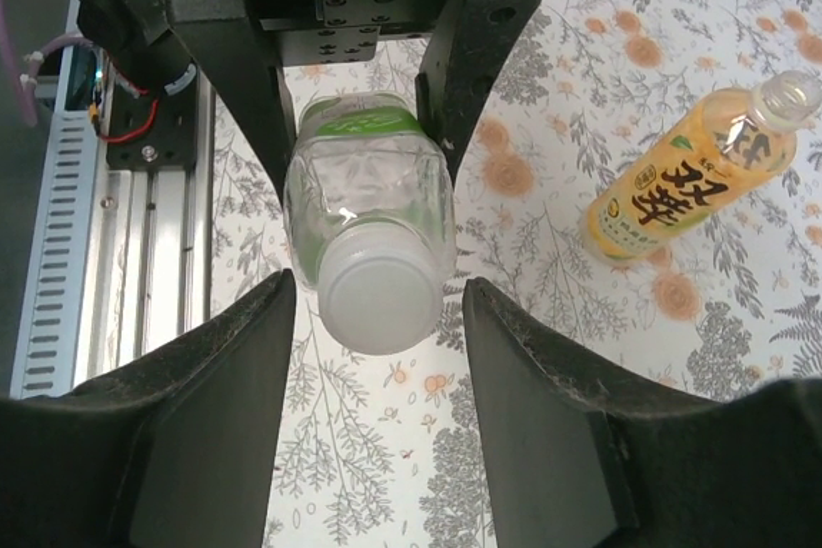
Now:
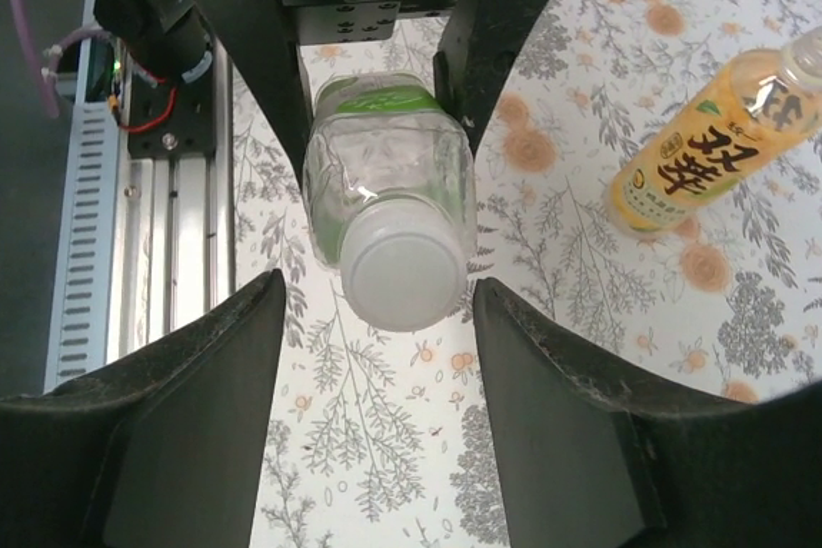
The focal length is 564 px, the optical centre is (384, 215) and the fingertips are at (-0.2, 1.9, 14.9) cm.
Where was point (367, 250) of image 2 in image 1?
[345, 273]
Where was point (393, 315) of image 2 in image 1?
[369, 337]
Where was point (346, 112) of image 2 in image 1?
[327, 134]
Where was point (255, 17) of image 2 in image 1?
[233, 45]
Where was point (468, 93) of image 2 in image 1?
[447, 116]
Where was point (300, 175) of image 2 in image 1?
[281, 195]
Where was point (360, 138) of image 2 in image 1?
[341, 159]
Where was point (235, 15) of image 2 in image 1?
[213, 42]
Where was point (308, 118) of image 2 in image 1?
[289, 139]
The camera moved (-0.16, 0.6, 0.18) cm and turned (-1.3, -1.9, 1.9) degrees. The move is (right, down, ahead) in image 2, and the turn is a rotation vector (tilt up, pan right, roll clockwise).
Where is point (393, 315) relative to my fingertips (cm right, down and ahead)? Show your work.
Same point in image 1: (369, 337)
Lens distortion: small
Corrected for the turn = (369, 337) rotated by (1.3, 1.9, -1.9) degrees = (392, 324)
Shift in y = 324 − 315 = 9 px, too small to triangulate
Depth by eye ≈ 14.3 cm
Right of the camera = (x − centre x) × depth ÷ focal length = (393 − 384) × 14.3 ÷ 564 = 0.2 cm
Down from the camera = (y − centre y) × depth ÷ focal length = (315 − 215) × 14.3 ÷ 564 = 2.5 cm
From the fingertips = (right, down, depth) − fingertips = (0.2, 2.5, 14.3) − (-0.2, 1.9, 14.9) = (0.4, 0.6, -0.6) cm
Would the fingertips close on that exact spot? yes
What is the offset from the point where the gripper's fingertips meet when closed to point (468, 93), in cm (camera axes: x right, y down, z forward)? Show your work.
Same point in image 1: (447, 116)
Lens distortion: small
Corrected for the turn = (447, 116) rotated by (1.3, 1.9, -1.9) degrees = (463, 100)
Shift in y = 100 − 93 = 7 px, too small to triangulate
Depth by eye ≈ 19.1 cm
Right of the camera = (x − centre x) × depth ÷ focal length = (468 − 384) × 19.1 ÷ 564 = 2.8 cm
Down from the camera = (y − centre y) × depth ÷ focal length = (93 − 215) × 19.1 ÷ 564 = -4.1 cm
From the fingertips = (right, down, depth) − fingertips = (2.8, -4.1, 19.1) − (-0.2, 1.9, 14.9) = (3.0, -6.0, 4.2) cm
Would the fingertips close on that exact spot? no
